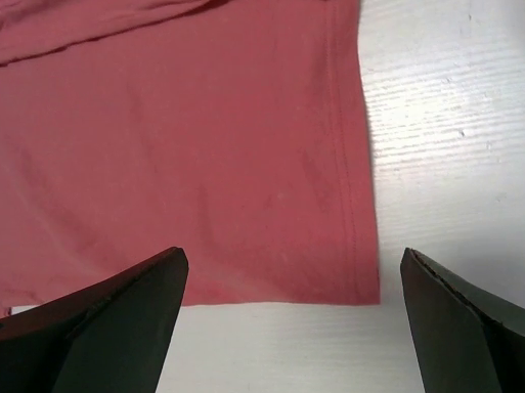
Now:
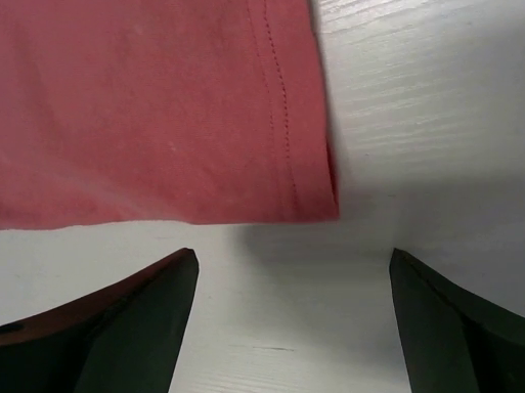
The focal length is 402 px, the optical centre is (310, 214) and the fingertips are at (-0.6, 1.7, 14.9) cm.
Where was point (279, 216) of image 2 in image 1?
[346, 301]
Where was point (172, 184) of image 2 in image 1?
[282, 279]
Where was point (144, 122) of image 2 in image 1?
[269, 243]
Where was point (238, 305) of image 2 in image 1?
[300, 365]
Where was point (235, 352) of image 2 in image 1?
out of view
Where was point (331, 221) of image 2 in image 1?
[375, 304]
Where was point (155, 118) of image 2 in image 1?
[277, 241]
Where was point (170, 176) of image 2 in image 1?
[281, 274]
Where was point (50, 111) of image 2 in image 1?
[210, 233]
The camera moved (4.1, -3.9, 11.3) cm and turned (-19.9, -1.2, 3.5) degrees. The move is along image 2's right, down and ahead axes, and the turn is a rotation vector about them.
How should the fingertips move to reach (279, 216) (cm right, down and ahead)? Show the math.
Same point in image 1: (346, 301)
Lens distortion: small
Corrected for the turn = (346, 301) rotated by (19.9, 1.2, -3.5) degrees = (355, 157)
Parallax in x = 355 - 279 = 76 px
Pixels from centre = 355 - 310 = 45 px
Depth = (focal length · move right - pixels from centre · move ahead) / parallax = (402 · 4.1 - 45 · 11.3) / 76 = (1648.2 - 508.5) / 76 = 1139.7 / 76 = 15.0 cm
Right of the camera = (x - centre x) · depth / focal length = (279 - 310) · 15.0 / 402 = -1.2 cm
Down from the camera = (y - centre y) · depth / focal length = (216 - 214) · 15.0 / 402 = 0.1 cm
From the fingertips = (right, down, depth) - fingertips = (-1.2, 0.1, 15.0) - (-0.6, 1.7, 14.9) = (-0.6, -1.6, 0.1) cm
Between the fingers? maybe
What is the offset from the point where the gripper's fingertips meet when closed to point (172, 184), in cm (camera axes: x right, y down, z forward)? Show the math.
Same point in image 1: (282, 279)
Lens distortion: small
Corrected for the turn = (282, 279) rotated by (19.9, 1.2, -3.5) degrees = (290, 139)
Parallax in x = 290 - 172 = 118 px
Pixels from centre = 290 - 310 = -20 px
Depth = (focal length · move right - pixels from centre · move ahead) / parallax = (402 · 4.1 - (-20) · 11.3) / 118 = (1648.2 - (-226)) / 118 = 1874.2 / 118 = 15.9 cm
Right of the camera = (x - centre x) · depth / focal length = (172 - 310) · 15.9 / 402 = -5.5 cm
Down from the camera = (y - centre y) · depth / focal length = (184 - 214) · 15.9 / 402 = -1.2 cm
From the fingertips = (right, down, depth) - fingertips = (-5.5, -1.2, 15.9) - (-0.6, 1.7, 14.9) = (-4.9, -2.9, 1.0) cm
Between the fingers? no
